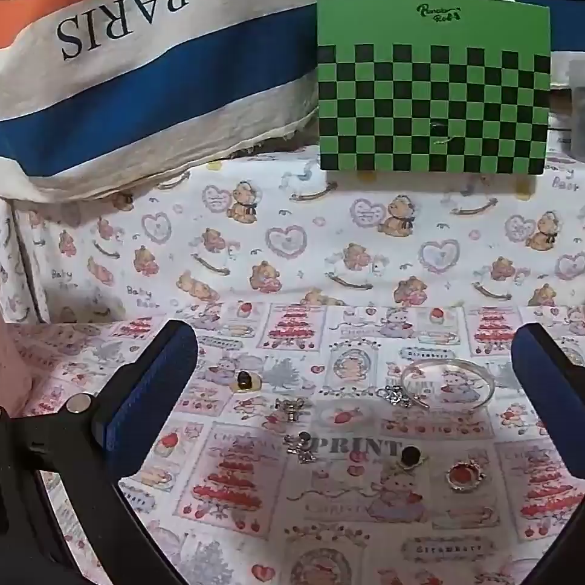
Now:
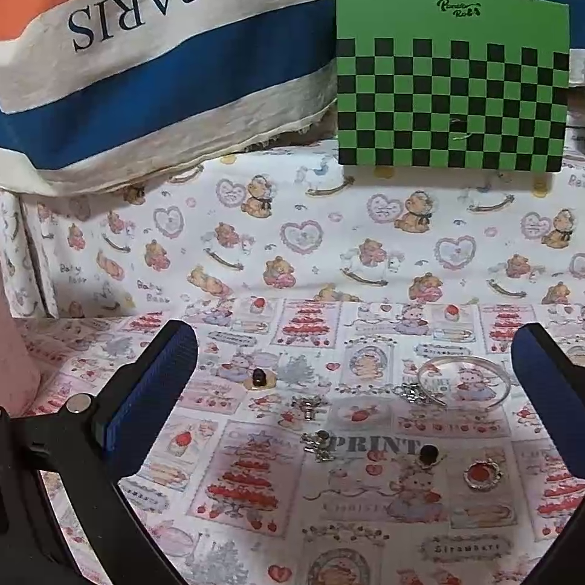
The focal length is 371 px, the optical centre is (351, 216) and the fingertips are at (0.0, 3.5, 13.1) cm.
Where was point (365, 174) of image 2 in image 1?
[348, 179]
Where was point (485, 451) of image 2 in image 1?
[468, 453]
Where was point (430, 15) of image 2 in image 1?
[410, 20]
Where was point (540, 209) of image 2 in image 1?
[524, 211]
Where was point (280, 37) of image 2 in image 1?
[263, 44]
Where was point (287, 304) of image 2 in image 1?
[273, 308]
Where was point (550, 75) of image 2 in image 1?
[531, 78]
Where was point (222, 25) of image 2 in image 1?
[206, 33]
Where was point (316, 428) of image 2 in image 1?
[299, 429]
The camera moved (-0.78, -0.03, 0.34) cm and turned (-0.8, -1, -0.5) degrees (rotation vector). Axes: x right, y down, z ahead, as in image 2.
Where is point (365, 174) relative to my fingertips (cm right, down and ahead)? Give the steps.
Match in image 1: (348, 179)
Lens distortion: small
With the camera's turn undone = (348, 179) rotated by (0.8, 1, 0.5) degrees = (355, 174)
Parallax in x = 355 − 365 = -10 px
Pixels from centre = 355 − 351 = 4 px
Depth = (focal length × move right − pixels from centre × move ahead) / parallax = (371 × (-0.78) − 4 × 0.34) / (-10) = (-289.38 − 1.36) / (-10) = -290.74 / (-10) = 29.1 cm
Right of the camera = (x − centre x) × depth / focal length = (365 − 351) × 29.1 / 371 = 1.1 cm
Down from the camera = (y − centre y) × depth / focal length = (174 − 216) × 29.1 / 371 = -3.3 cm
Offset = (right, down, depth) − fingertips = (1.1, -3.3, 29.1) − (0.0, 3.5, 13.1) = (1.1, -6.8, 16.0) cm
Between the fingers? no
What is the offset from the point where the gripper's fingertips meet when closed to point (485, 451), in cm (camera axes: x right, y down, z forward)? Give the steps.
Match in image 1: (468, 453)
Lens distortion: too large to triangulate
Depth ≈ 17.5 cm
Right of the camera ≈ 7.9 cm
Down from the camera ≈ 13.8 cm
Offset = (right, down, depth) − fingertips = (7.9, 13.8, 17.5) − (0.0, 3.5, 13.1) = (7.9, 10.3, 4.4) cm
Between the fingers? no
